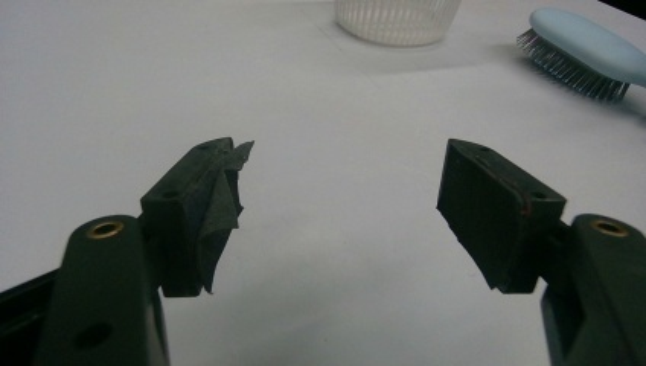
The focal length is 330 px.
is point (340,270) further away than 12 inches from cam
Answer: no
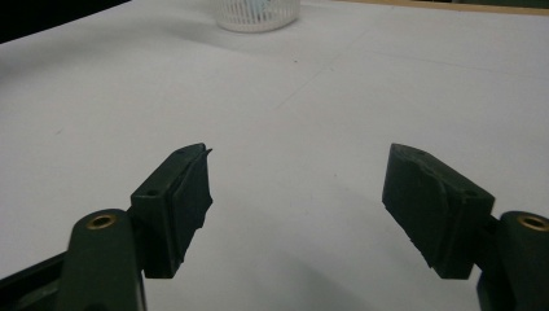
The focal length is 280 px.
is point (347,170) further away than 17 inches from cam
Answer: no
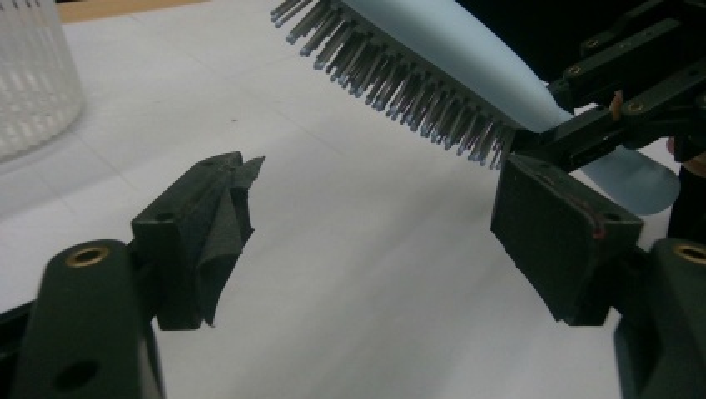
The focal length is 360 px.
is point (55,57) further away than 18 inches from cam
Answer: no
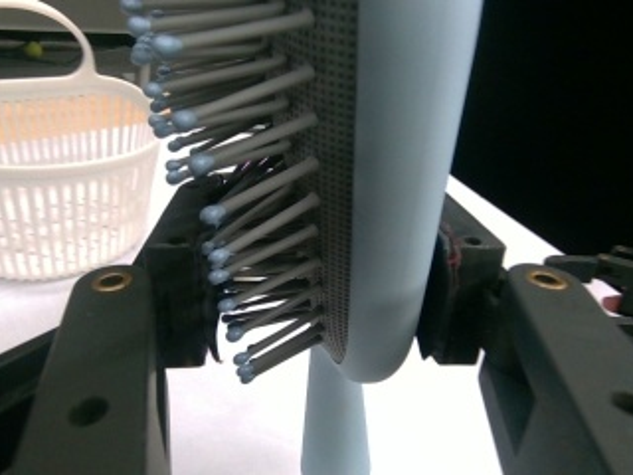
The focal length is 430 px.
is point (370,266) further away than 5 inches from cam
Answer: no
